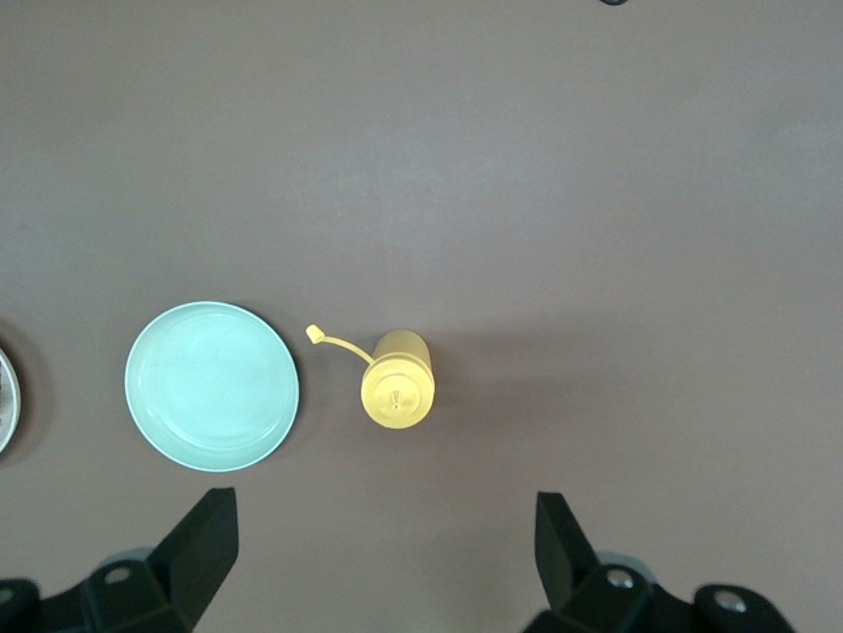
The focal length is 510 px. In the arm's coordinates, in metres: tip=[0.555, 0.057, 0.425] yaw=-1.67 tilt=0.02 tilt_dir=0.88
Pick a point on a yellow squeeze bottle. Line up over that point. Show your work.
Yellow squeeze bottle: pixel (397, 389)
Going straight down, the gripper lands at: (416, 346)
Error right in the image ≈ -0.015 m
Error up in the image ≈ -0.026 m
Image right, in the arm's axes = (cos(yaw), sin(yaw)) = (cos(-1.67), sin(-1.67)) = (-0.099, -0.995)
Image up, in the arm's axes = (-sin(yaw), cos(yaw)) = (0.995, -0.099)
Move = error right × image right + error up × image up = -0.015 × (-0.099, -0.995) + (-0.026) × (0.995, -0.099) = (-0.024, 0.017) m
Goal = tip + move = (0.555, 0.057) + (-0.024, 0.017) = (0.531, 0.074) m
Distance to move = √((-0.024)² + 0.017²) = 0.029 m
Already lined up (within 0.02 m)? 0.029 ≥ 0.02, so no
